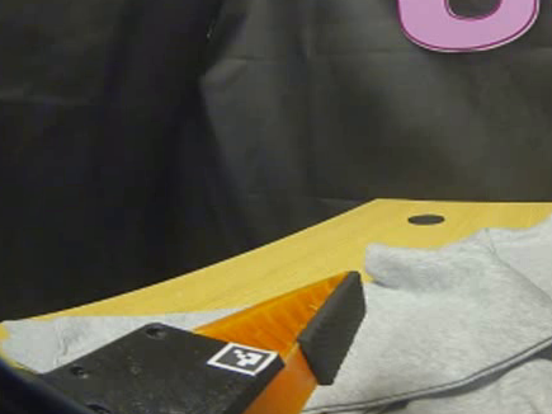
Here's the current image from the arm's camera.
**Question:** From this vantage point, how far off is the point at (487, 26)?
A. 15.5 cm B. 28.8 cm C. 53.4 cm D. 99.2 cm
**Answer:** C.

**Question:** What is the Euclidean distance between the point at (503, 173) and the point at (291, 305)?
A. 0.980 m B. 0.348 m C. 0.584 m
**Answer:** C.

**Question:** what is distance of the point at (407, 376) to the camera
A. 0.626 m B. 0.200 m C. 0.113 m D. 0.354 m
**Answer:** B.

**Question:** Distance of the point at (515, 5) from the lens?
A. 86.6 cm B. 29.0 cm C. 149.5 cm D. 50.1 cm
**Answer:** D.

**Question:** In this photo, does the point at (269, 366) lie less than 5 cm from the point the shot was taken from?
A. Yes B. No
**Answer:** B.

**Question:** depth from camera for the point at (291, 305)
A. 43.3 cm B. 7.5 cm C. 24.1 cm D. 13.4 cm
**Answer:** D.

